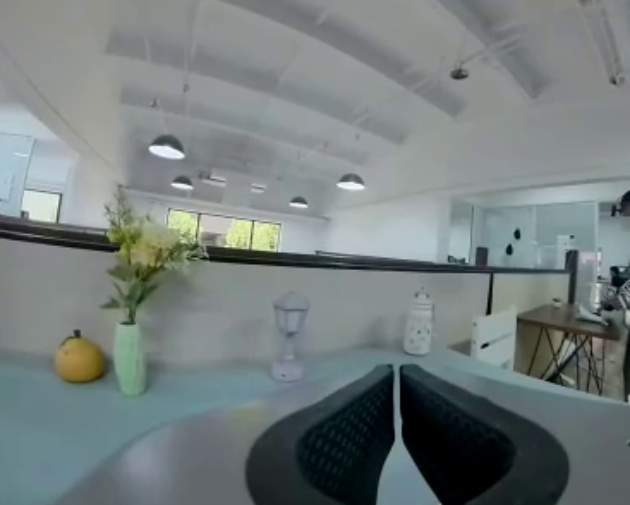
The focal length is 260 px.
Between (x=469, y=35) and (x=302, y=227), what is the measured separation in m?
4.536

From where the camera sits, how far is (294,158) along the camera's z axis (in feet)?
18.768

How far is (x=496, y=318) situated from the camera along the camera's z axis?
31.98 inches

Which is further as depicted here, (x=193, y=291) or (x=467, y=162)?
(x=467, y=162)

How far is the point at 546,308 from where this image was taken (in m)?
1.282

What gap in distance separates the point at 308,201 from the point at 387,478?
5.786m

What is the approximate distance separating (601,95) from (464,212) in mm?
3047

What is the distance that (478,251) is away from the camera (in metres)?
3.281

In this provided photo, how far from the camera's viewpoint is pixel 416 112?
3866mm

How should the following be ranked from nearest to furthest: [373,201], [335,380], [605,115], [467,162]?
[335,380], [605,115], [467,162], [373,201]

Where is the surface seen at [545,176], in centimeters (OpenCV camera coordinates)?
(293.8, -101.1, 240.7)

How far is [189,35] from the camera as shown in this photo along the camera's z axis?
2659 millimetres

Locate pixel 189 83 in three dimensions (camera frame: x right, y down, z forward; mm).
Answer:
(-2105, -2562, 3634)

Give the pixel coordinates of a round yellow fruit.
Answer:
(81, 358)

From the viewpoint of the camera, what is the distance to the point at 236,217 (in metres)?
5.399

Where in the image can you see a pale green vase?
(131, 358)

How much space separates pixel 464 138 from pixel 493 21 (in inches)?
82.81

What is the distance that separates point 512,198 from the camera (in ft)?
11.932

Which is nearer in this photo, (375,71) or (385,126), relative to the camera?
(375,71)
